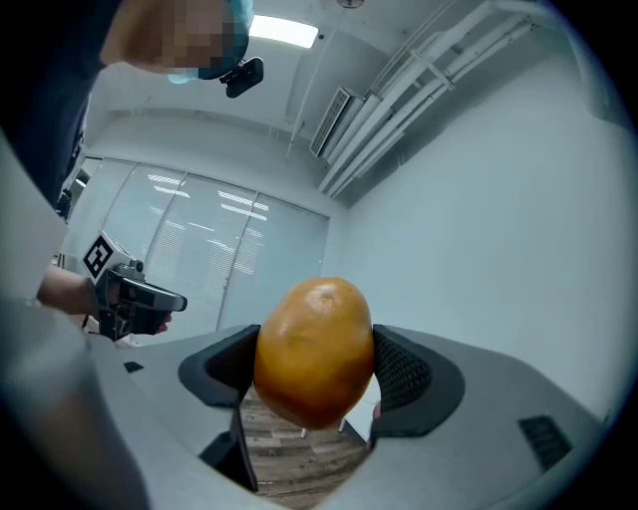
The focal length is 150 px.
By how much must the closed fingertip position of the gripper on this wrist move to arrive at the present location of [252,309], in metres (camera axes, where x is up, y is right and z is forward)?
(-0.649, -0.817, 1.610)

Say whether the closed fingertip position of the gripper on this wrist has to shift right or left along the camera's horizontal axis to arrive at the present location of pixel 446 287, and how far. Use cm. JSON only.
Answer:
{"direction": "right", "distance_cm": 81.0}

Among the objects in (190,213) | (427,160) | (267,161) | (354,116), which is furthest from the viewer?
(267,161)

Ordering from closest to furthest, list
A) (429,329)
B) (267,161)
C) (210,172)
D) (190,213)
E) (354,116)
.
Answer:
(429,329) → (354,116) → (190,213) → (210,172) → (267,161)

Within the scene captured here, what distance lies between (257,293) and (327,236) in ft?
4.175

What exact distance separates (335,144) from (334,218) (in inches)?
42.98

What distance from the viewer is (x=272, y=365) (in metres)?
0.061

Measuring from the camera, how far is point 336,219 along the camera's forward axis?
2.397 metres

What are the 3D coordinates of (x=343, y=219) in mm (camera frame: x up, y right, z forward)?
(551, 401, 2442)

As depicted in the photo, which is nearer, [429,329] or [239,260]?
[429,329]

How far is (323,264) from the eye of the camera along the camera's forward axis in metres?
2.150

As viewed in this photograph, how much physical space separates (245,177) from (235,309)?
1.850 m

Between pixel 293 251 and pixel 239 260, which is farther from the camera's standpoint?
pixel 293 251

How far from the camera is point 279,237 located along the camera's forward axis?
6.627 feet

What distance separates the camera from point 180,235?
1532 millimetres

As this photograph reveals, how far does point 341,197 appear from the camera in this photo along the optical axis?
2534 mm

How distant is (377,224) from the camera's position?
1.670m

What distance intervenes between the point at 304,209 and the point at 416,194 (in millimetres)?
1526

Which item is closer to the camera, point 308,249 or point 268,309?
point 268,309

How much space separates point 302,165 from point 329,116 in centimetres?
113.5

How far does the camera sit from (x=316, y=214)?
2.296m

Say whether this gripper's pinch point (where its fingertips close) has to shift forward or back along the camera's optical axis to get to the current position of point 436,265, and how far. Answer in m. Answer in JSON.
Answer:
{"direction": "forward", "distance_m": 0.782}

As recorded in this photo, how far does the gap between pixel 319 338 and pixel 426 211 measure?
1.393 metres

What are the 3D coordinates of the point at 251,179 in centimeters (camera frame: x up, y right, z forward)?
(109.5, -101.0, 201.7)

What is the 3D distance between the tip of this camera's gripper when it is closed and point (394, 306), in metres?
1.256

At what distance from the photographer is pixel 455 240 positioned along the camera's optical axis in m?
0.792

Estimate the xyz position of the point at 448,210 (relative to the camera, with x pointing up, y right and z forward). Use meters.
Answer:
(0.308, 0.939, 0.880)
